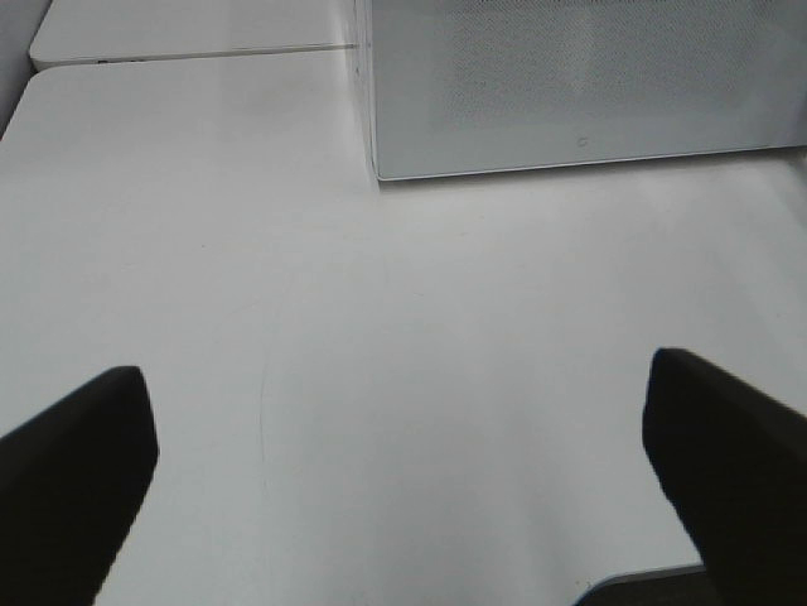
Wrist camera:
If the end effector should aim straight at the white box-shaped microwave oven located at x=477, y=85, what in-plane move is needed, in cm? No need to be exact. Return JSON. Count right and down as positive.
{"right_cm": 6, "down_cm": -4}
Robot self-check: advance 80 cm in gripper direction; still short of the white box-shaped microwave oven located at x=477, y=85? Return JSON.
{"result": false}
